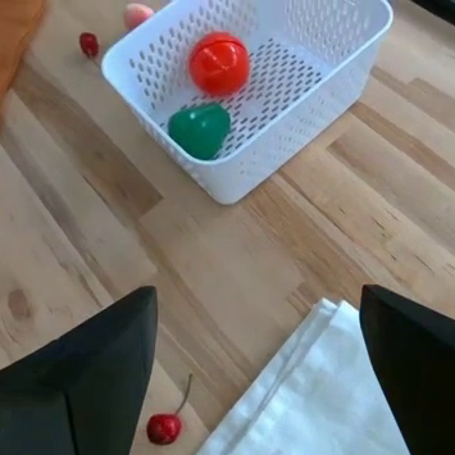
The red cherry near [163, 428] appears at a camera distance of 28.5 cm.
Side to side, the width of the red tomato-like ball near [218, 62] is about 5.3 cm.
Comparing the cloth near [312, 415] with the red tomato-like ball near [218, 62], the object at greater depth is the red tomato-like ball.
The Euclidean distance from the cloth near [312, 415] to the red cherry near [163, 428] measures 10.1 cm.
